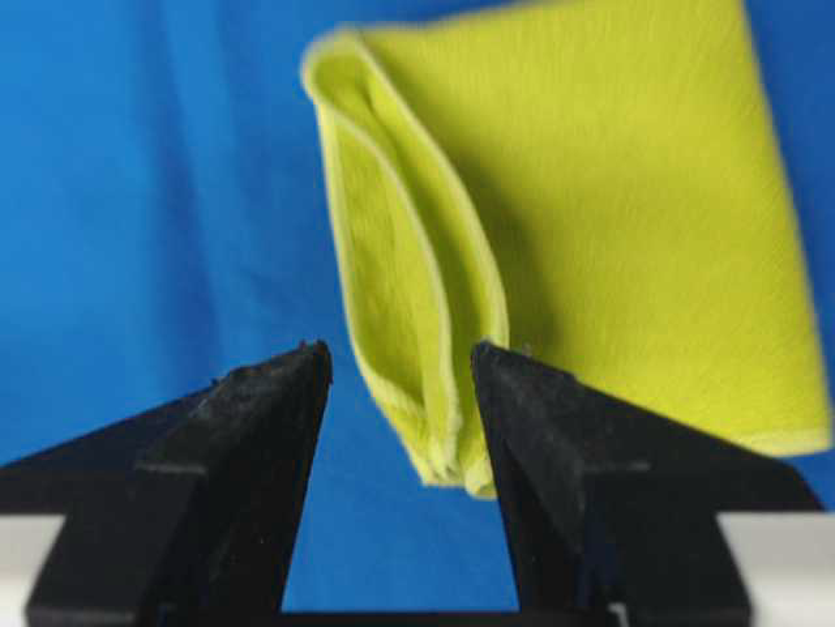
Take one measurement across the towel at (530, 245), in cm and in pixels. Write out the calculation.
True size ≈ 13.8 cm
Endpoints: (340, 272), (793, 208)
Size in pixels = √((793 - 340)² + (272 - 208)²) = 457 px
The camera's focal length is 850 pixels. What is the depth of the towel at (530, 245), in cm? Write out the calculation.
Depth = focal length · true size / size in pixels = 850 · 13.8 / 457 = 25.7 cm
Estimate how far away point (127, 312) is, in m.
0.291
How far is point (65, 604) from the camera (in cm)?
7.7
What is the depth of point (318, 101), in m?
0.258
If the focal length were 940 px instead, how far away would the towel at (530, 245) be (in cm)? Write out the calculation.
Depth = focal length · true size / size in pixels = 940 · 13.8 / 457 = 28.4 cm
